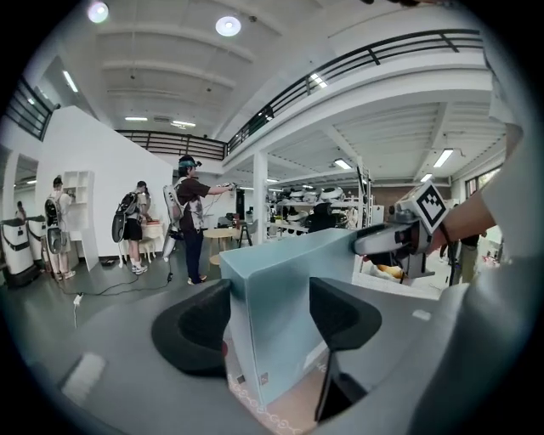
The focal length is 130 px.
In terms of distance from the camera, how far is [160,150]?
109.68 inches

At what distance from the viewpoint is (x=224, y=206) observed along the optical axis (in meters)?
5.026

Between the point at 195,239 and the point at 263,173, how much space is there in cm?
186.3

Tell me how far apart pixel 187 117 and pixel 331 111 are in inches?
245.88

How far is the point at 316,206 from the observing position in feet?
4.869

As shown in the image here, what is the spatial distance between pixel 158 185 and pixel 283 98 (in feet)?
10.361

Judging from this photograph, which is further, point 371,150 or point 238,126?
point 238,126

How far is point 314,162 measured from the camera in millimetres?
3676

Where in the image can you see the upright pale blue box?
(286,285)

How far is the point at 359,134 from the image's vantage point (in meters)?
1.908

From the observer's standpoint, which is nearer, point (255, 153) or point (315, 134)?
point (315, 134)

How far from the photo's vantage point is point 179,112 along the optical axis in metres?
3.857

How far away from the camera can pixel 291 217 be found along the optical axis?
2.218 m

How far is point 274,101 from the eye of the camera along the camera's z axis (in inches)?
89.96

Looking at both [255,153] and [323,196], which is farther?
[255,153]

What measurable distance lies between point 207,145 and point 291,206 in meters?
3.461

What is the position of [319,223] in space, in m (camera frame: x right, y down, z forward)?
(0.554, 0.089, 1.410)

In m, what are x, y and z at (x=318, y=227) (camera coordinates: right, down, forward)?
(0.542, 0.127, 1.405)
